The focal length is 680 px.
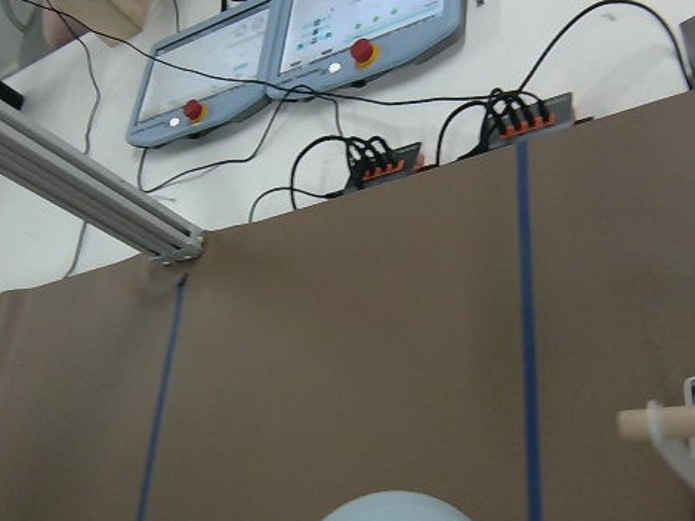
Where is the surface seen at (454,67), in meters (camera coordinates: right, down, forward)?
(0.130, -0.233, 0.833)

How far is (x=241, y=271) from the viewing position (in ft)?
2.417

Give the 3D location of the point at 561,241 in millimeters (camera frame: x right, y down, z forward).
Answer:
(171, -15, 544)

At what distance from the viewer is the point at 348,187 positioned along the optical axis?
2.574ft

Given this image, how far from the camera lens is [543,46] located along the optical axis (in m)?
0.770

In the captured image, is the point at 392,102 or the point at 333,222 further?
the point at 392,102

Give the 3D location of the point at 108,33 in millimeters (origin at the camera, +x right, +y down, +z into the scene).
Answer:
(-462, -439, 1346)

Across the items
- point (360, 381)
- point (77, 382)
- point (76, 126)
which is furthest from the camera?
point (76, 126)

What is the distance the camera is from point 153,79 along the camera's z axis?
1.179m

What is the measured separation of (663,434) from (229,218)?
0.743 meters

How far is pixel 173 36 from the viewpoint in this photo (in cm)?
118.6

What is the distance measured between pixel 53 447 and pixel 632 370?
0.636m

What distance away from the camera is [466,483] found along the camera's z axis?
50.2cm

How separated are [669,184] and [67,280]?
738mm

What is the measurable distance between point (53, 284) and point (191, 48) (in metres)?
0.462

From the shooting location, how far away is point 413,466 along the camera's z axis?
20.94 inches

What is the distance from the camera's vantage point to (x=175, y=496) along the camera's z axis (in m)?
0.654

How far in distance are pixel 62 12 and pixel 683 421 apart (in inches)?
52.83

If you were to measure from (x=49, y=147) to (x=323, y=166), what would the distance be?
35.6cm

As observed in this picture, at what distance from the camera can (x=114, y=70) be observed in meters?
1.333

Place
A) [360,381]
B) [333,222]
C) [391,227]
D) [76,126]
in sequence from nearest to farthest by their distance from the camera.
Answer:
[360,381], [391,227], [333,222], [76,126]

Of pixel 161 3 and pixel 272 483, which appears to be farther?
pixel 161 3

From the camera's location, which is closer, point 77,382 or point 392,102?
point 77,382
